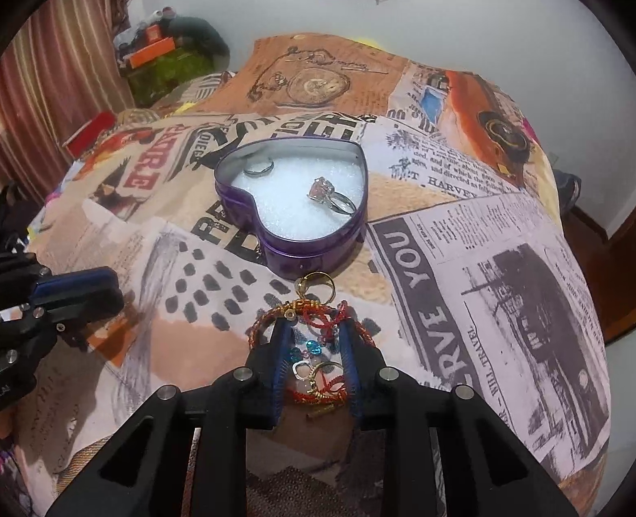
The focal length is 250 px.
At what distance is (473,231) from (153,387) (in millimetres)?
222

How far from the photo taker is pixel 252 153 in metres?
0.165

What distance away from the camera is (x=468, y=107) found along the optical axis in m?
0.432

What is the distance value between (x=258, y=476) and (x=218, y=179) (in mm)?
162

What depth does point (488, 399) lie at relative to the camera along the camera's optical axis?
0.299 feet

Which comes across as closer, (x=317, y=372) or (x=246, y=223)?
(x=317, y=372)

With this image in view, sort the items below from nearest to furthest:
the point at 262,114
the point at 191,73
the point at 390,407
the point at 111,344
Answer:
the point at 390,407 < the point at 111,344 < the point at 262,114 < the point at 191,73

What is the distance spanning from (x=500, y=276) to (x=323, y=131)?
0.622 feet

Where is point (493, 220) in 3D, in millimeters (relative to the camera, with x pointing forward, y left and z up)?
(168, -144, 32)

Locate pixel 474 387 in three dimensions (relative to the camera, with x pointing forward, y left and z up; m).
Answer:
(0.097, -0.081, -0.065)

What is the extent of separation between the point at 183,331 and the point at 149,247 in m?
0.067

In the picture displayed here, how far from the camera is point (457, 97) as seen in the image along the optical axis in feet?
1.476

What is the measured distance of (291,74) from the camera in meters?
0.434

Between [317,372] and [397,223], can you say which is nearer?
[317,372]

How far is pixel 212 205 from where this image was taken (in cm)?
16.7

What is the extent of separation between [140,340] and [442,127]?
526 mm

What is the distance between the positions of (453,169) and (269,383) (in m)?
0.224

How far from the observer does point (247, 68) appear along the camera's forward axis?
482 mm

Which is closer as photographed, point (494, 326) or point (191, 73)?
point (494, 326)

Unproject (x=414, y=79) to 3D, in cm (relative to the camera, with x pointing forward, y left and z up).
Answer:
(47.6, -24.4, 45.0)

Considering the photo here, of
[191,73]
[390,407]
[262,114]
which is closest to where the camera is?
[390,407]

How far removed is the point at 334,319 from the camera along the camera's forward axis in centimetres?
12.3

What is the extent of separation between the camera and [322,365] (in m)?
0.110
